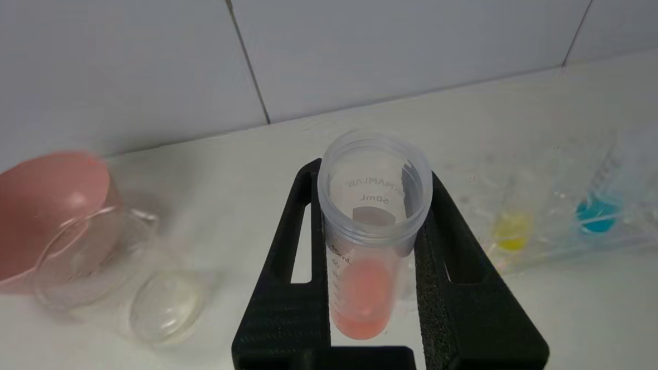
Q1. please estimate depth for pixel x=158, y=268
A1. 37 centimeters

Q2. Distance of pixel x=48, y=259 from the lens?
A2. 29 centimeters

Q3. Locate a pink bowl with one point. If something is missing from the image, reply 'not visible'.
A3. x=37, y=215

